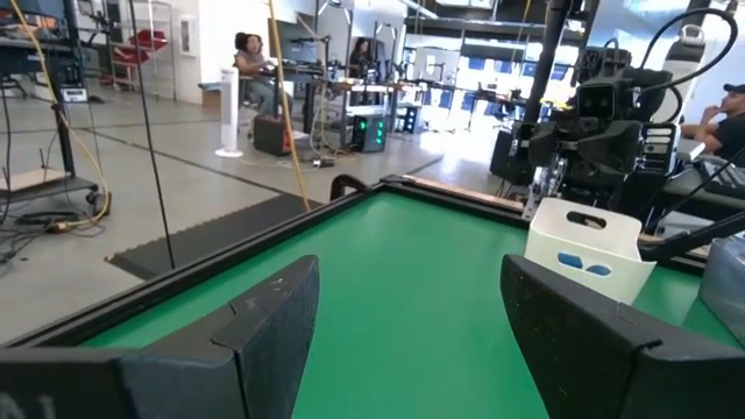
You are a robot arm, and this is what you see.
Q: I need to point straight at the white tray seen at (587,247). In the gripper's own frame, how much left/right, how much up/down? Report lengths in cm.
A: 22.9 centimetres right, 12.6 centimetres down
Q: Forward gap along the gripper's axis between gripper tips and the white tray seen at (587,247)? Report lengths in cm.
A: approx. 29.2 centimetres
